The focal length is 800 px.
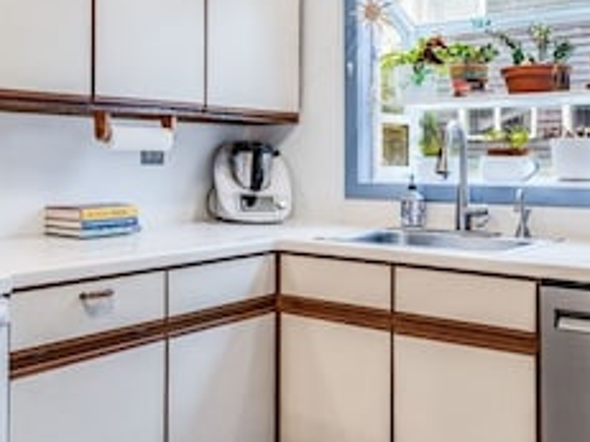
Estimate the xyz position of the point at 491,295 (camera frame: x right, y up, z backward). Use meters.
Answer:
(0.53, -0.20, -2.27)

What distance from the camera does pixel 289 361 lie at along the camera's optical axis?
8.84 feet

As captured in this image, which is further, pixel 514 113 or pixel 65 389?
pixel 514 113

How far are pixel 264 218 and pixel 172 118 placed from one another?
608mm

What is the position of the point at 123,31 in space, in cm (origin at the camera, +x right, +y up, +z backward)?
(-56, 61, -250)

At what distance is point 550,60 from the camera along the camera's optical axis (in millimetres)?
2940

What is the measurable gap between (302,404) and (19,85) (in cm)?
137

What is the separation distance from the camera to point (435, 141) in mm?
3214

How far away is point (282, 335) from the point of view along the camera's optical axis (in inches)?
107

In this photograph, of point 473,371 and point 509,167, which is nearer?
point 473,371

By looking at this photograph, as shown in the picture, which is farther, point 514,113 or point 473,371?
point 514,113

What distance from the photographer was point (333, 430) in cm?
261

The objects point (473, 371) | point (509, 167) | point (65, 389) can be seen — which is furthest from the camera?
point (509, 167)

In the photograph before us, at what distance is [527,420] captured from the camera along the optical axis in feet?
7.34

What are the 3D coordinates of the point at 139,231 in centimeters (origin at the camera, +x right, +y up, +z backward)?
(-57, -4, -281)

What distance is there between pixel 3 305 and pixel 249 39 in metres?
1.65

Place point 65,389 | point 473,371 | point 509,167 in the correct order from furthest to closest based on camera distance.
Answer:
point 509,167 > point 473,371 > point 65,389

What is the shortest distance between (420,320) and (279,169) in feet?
3.66

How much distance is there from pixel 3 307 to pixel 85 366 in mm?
343

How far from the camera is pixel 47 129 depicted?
263cm

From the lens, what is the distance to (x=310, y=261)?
2.62 m

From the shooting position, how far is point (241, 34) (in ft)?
9.86

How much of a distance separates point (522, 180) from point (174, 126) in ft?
4.19
